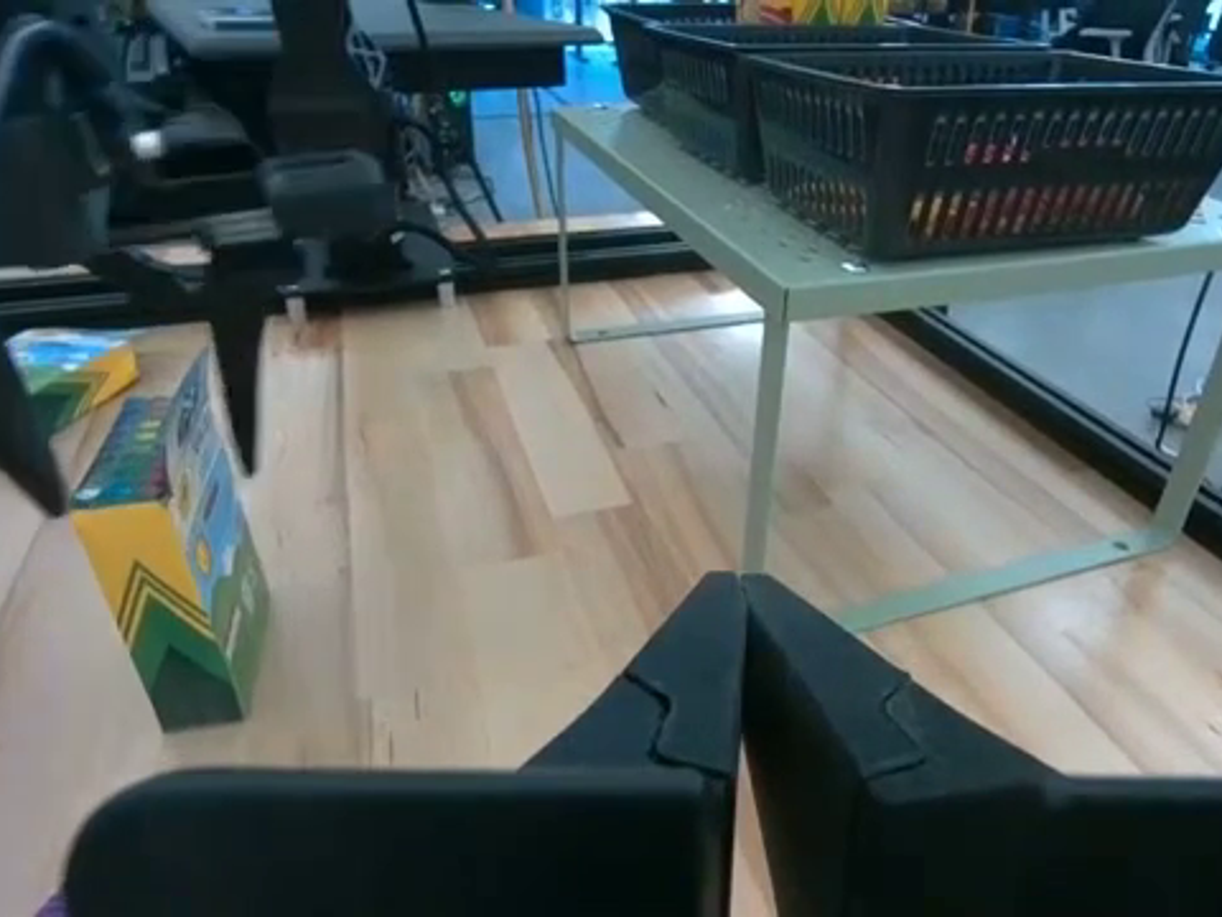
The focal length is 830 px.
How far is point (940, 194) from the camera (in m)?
0.254
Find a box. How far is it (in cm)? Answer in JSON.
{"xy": [156, 510], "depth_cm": 24.5}
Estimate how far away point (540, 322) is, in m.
0.604
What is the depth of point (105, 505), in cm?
24.0
